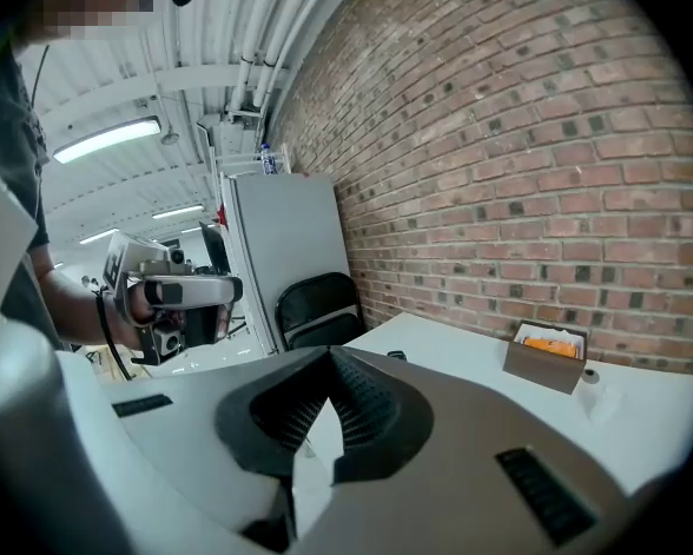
### What's the camera's distance to the spot at pixel (x=317, y=184) (cm)?
Close to 84.0 cm.

### If I'm looking through this camera, how far away is the spot at pixel (x=404, y=213) (cm)?
Looks like 68.3 cm.

### Depth of the spot at pixel (x=269, y=301) from the viewer (cm)?
76.2 cm.

### How far into the scene is the spot at pixel (x=180, y=271), counting from the camera (cm)?
17.5 cm or so.

### What's the depth to the spot at pixel (x=380, y=316) (cm)?
Around 101.8 cm.

### What is the distance between the camera and the spot at pixel (x=183, y=290) (cm)?
The spot at pixel (x=183, y=290) sits about 12.8 cm away.

### What's the range from the camera to the spot at pixel (x=364, y=182) (cm)?
The camera is 79.9 cm from the spot at pixel (x=364, y=182).

